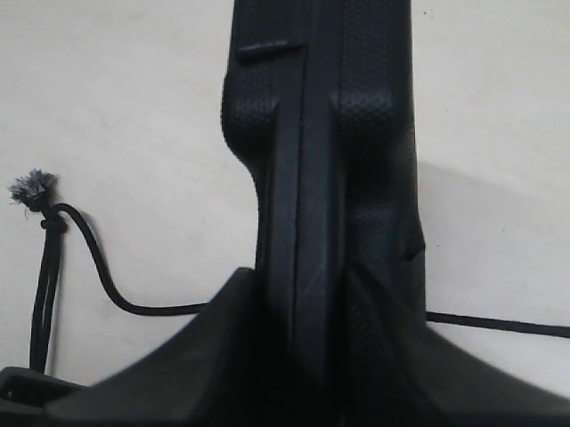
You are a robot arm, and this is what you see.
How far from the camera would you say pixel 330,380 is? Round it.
About 9 centimetres.
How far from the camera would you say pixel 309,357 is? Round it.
About 9 centimetres.
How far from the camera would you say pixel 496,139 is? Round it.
About 31 centimetres.
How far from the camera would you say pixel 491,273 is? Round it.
About 29 centimetres.
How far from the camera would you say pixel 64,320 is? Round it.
About 36 centimetres.
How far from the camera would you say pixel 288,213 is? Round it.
About 10 centimetres.
